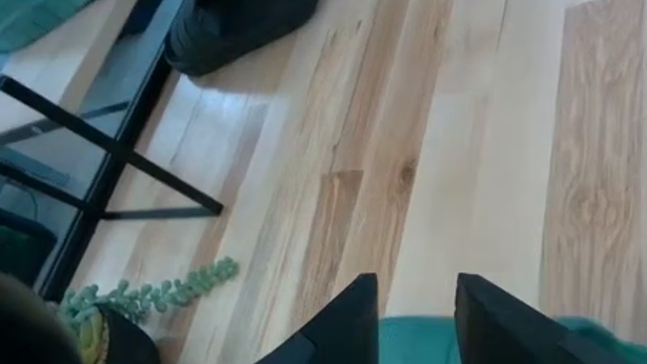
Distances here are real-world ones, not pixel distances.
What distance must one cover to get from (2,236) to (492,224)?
9.581 ft

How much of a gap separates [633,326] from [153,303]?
0.341 metres

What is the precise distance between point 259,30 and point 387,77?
186 millimetres

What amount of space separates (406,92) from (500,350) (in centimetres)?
29.8

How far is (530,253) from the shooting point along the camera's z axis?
0.235 m

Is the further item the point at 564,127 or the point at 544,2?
the point at 544,2

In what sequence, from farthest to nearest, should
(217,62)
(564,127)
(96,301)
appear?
(217,62), (96,301), (564,127)

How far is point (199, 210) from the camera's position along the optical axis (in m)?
0.443

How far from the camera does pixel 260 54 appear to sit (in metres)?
0.515

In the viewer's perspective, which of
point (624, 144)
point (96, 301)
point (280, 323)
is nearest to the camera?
point (624, 144)

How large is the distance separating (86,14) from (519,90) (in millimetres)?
335

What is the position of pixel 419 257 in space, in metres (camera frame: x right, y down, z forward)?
(0.059, 0.046, 0.277)

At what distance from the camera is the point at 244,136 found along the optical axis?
458mm

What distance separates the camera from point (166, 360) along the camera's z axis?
0.372 m

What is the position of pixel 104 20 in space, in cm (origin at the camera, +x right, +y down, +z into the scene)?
(-15.5, -11.5, 35.8)

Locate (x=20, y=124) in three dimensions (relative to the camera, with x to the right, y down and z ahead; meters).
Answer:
(-0.211, -0.039, 0.353)

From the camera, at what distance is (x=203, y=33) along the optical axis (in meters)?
0.528

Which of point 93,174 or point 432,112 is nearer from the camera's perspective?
point 432,112

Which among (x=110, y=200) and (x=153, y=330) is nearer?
(x=153, y=330)

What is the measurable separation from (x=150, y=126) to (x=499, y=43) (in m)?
0.432

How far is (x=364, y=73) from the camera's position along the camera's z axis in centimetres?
39.4

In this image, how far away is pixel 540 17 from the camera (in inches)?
12.13

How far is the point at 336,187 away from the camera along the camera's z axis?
0.349 metres
